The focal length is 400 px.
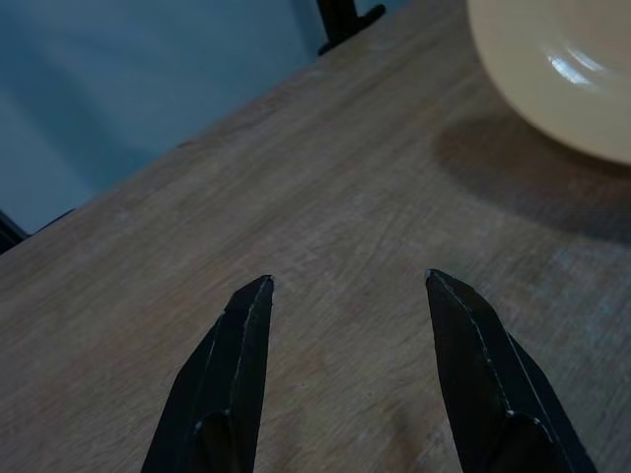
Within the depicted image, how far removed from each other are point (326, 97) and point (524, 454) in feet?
1.414

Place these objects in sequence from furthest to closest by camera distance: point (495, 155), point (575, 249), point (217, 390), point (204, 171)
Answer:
point (204, 171), point (495, 155), point (575, 249), point (217, 390)

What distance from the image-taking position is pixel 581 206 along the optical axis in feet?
0.762

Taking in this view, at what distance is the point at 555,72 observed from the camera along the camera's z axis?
0.761 feet

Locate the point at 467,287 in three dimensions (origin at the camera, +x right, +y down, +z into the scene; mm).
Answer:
(35, 12, 93)

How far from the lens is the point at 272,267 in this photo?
278mm

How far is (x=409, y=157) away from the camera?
0.320 meters

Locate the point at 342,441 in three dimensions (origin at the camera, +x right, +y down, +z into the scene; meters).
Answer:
(0.011, 0.091, 0.176)

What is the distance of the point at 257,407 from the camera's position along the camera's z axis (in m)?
0.084

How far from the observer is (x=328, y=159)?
35.8cm

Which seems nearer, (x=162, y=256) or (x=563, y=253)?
(x=563, y=253)

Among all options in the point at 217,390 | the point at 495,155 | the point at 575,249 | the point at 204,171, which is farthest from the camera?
the point at 204,171

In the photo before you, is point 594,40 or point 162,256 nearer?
point 594,40

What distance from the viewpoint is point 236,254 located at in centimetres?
30.1

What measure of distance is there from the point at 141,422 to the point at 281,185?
0.678 feet

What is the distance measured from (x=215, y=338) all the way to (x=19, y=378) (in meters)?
0.265

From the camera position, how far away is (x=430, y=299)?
0.105 meters

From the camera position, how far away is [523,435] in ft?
0.212

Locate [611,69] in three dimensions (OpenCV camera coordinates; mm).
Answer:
(164, -92, 223)

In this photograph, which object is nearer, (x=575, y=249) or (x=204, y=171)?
(x=575, y=249)

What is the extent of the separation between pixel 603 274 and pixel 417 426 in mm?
119

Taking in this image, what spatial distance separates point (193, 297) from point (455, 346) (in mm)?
224

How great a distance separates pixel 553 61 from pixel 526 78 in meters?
0.019
